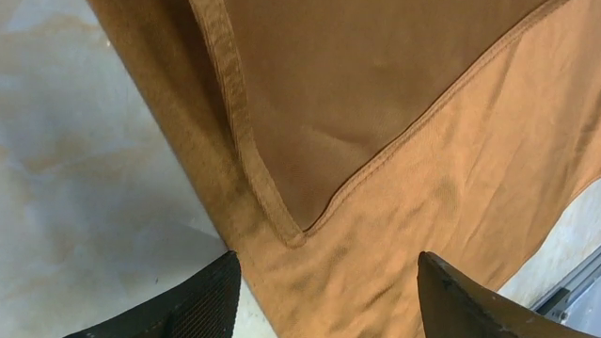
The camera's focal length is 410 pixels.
Measured against the claw, the cloth seen at <393, 120> lies right.
Depth-wise, along the approach, the cloth seen at <393, 120> lies in front of the fingers by 69mm.
